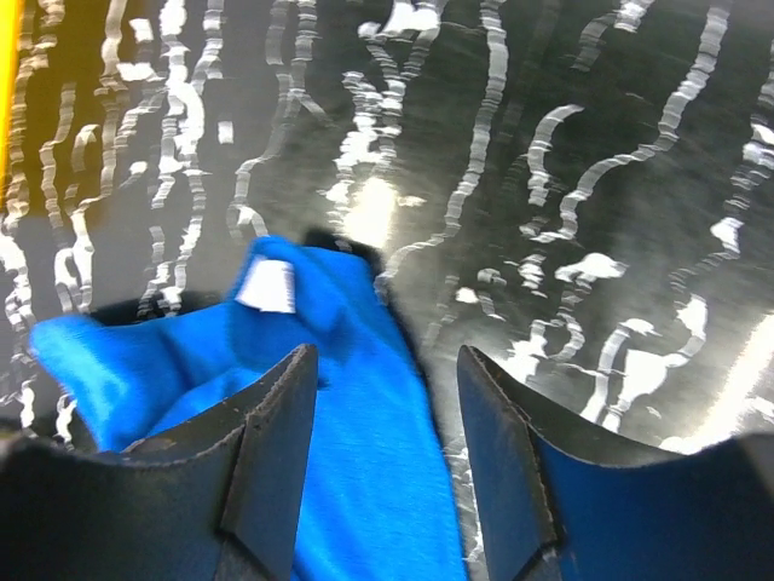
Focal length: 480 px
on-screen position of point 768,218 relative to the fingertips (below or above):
Above.
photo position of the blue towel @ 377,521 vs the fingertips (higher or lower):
Lower.
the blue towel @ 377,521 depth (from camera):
0.249 m.
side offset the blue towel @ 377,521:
0.006 m left.
